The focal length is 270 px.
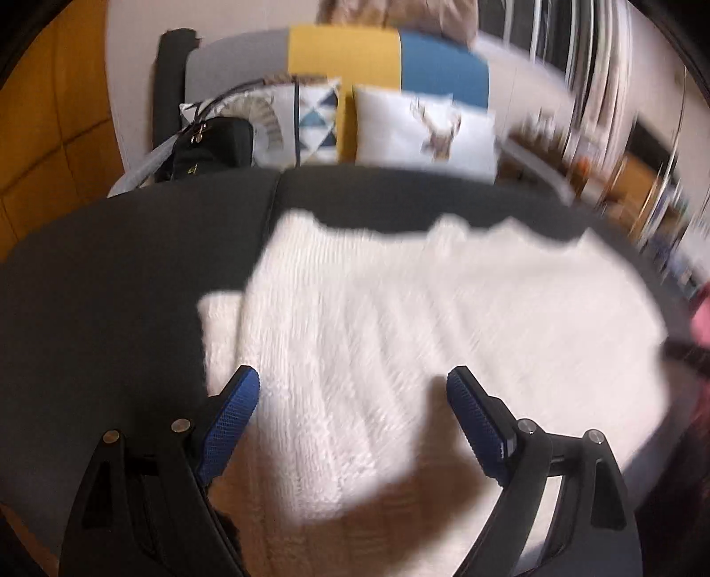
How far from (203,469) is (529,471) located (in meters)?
0.085

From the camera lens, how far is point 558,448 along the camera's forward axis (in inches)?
2.12

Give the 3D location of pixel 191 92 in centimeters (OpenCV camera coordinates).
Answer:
(-55.0, -70.6, 62.5)

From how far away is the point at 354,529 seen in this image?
0.253 ft

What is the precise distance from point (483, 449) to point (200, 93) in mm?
1090

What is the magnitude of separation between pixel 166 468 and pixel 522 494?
0.086m

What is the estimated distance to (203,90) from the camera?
2.078ft

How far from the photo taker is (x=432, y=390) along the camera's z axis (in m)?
0.119

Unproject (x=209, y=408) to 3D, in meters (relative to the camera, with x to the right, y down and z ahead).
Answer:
(-0.047, 0.038, 0.077)

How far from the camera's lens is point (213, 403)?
0.263 feet

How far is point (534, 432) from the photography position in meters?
0.061

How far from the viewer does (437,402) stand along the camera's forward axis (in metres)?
0.115

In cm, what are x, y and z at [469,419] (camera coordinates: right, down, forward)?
(4.4, 4.6, 8.6)

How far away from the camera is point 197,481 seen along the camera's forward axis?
4.7 cm

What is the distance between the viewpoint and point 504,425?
0.221ft
